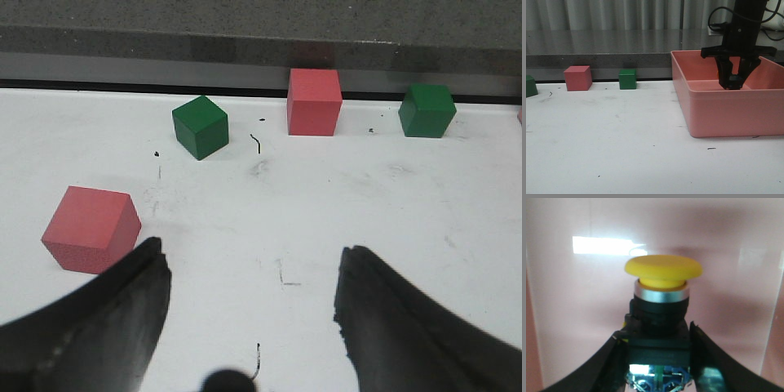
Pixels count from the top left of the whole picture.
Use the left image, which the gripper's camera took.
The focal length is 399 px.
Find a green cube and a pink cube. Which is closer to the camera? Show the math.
Green cube: pixel (200, 126), depth ≈ 45.2 cm
Pink cube: pixel (89, 228), depth ≈ 35.4 cm
Comparison: 35.4 < 45.2
Closer: pink cube
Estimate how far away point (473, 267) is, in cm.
41.4
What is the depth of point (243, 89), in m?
0.560
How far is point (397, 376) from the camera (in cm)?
8.2
